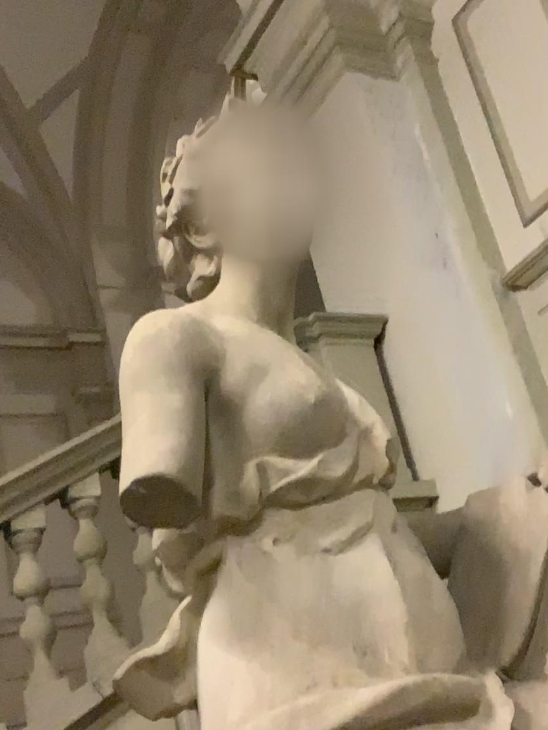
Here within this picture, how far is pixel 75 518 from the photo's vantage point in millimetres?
3980

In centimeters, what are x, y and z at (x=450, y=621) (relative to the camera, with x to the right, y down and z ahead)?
(39, 57, 227)

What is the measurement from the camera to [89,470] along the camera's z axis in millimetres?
4162

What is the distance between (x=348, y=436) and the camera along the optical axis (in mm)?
2304

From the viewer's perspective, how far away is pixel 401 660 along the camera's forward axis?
6.85ft

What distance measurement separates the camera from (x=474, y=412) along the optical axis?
462 centimetres

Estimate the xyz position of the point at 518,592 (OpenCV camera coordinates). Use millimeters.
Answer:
(574, 534, 2408)

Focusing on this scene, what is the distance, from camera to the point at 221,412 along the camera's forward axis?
7.52 feet

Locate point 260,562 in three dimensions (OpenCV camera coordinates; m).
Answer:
(-0.03, 0.42, 2.21)

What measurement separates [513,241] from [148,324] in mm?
2958

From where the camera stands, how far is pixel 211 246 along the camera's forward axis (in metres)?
2.67

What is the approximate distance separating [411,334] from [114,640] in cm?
201

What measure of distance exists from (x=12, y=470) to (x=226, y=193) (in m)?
1.74

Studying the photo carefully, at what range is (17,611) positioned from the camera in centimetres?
371

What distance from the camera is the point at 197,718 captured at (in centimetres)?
203
